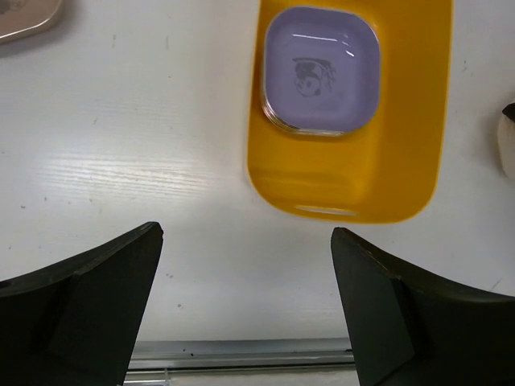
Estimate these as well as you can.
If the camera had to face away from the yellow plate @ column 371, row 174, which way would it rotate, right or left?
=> Left.
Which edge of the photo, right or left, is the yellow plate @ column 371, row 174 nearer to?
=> Right.
